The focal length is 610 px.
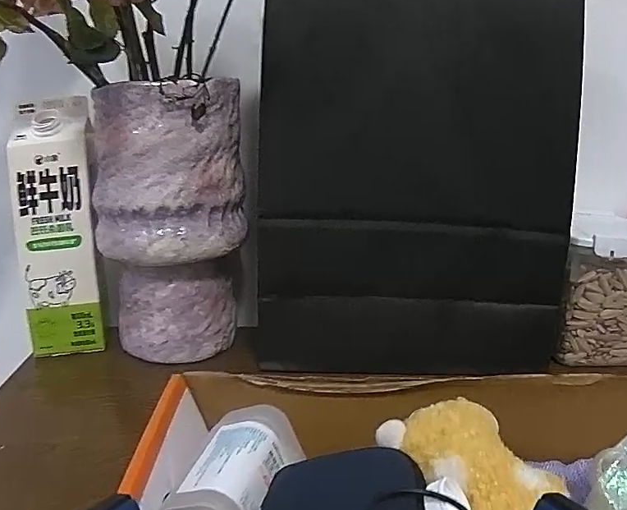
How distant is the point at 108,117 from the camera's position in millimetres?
461

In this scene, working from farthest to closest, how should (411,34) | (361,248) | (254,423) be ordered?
(361,248) → (411,34) → (254,423)

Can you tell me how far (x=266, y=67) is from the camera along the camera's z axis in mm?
458

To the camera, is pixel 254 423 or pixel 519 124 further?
pixel 519 124

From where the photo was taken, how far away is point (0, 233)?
611 millimetres

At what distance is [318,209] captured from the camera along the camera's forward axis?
1.585 ft

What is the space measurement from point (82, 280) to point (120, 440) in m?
0.178

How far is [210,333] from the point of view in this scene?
0.524 m

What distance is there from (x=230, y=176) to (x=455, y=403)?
28.8cm

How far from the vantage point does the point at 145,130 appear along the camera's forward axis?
0.453m

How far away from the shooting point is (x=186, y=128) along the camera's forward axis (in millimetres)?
460

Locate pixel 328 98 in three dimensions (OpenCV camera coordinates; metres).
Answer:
(0.011, -0.121, 0.462)

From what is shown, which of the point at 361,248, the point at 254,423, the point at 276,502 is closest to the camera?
the point at 276,502

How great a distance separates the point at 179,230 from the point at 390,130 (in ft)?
0.592

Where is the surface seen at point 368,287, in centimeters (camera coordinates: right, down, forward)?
(4.5, 2.6, 49.4)

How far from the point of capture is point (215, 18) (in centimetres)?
54.1

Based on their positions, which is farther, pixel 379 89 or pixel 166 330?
pixel 166 330

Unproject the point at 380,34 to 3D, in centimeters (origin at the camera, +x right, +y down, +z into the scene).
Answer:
(4.9, -17.0, 44.9)

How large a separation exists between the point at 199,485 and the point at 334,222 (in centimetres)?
27.5

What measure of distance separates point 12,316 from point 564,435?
57.7 centimetres

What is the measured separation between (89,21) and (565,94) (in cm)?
38.8

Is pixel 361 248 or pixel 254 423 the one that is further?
pixel 361 248

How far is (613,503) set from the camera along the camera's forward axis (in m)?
0.263
